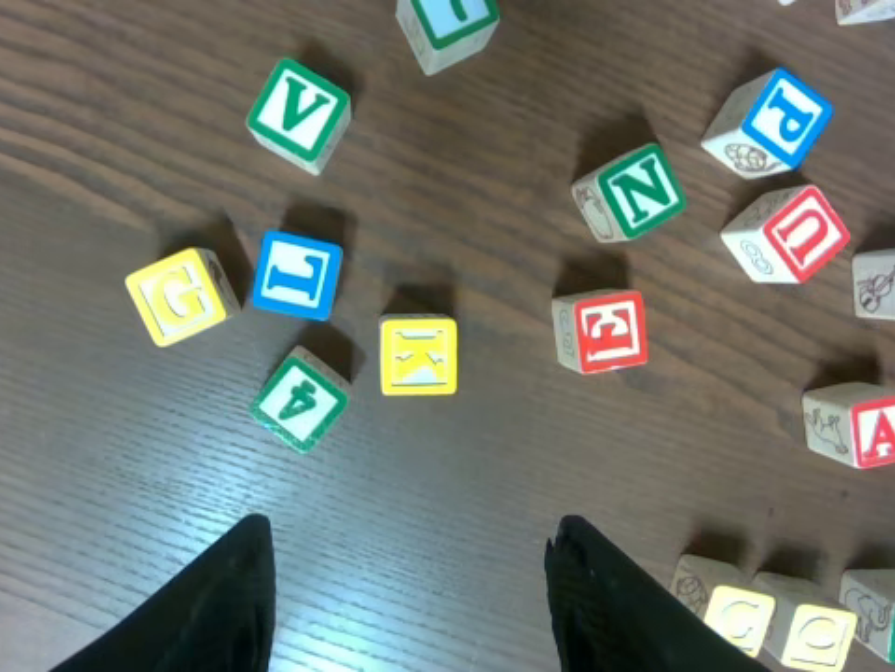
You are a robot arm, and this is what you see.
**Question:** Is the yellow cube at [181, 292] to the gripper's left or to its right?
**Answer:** left

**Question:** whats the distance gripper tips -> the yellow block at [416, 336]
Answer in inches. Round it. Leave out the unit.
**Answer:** 6

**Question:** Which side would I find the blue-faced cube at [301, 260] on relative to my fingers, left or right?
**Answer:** left

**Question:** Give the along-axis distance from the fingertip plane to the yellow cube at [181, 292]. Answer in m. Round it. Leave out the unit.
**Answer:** 0.14

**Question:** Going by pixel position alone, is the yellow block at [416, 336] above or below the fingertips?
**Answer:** above

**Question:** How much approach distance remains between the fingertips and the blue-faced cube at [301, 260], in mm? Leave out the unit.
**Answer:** 153

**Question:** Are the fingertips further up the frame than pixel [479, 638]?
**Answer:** yes

